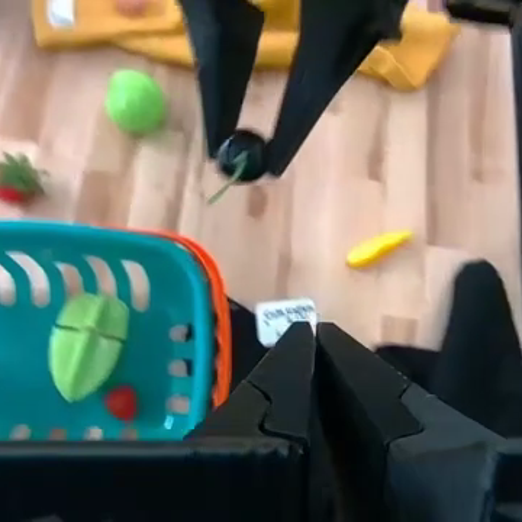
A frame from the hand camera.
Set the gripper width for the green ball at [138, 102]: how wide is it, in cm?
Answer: The green ball at [138, 102]: about 5.1 cm.
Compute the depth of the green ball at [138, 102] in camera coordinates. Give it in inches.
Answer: About 15.4 in.
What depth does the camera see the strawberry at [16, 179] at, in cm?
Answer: Somewhere near 37.2 cm.
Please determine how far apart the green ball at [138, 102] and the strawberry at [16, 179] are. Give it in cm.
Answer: That's roughly 11.6 cm.
